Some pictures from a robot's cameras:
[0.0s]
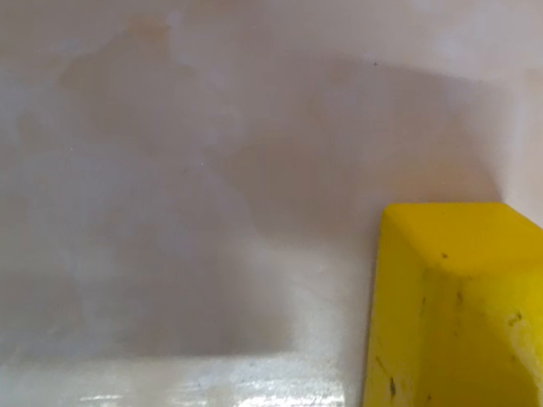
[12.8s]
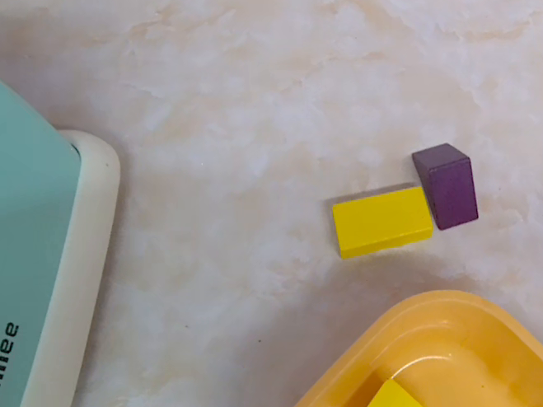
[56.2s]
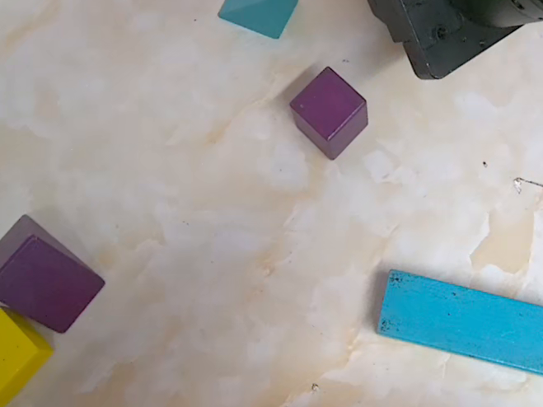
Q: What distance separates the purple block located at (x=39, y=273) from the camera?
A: 11.7 in
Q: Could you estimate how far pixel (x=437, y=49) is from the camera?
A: 8.9 in
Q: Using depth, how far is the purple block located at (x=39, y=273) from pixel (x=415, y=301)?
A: 7.0 in
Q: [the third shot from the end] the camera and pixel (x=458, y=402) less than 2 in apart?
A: Nope
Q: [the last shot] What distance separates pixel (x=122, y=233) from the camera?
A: 12.5 in
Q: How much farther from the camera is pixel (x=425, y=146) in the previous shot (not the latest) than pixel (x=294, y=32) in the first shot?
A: 11.1 in
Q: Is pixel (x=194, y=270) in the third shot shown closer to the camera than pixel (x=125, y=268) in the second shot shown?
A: Yep
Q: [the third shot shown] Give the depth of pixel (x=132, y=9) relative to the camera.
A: 13.9 in
